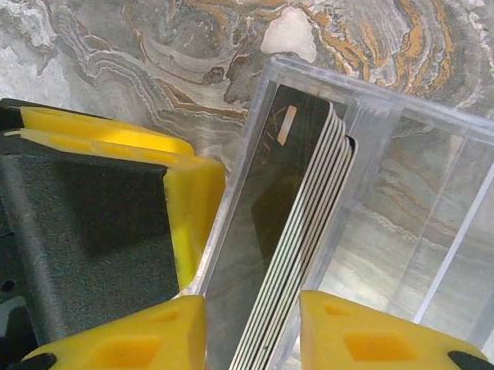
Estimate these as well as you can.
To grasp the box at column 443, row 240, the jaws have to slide right.
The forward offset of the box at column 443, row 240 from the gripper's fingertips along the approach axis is 1.2 inches.
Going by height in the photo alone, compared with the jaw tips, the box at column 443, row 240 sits higher.
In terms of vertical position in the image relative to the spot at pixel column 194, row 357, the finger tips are further up.
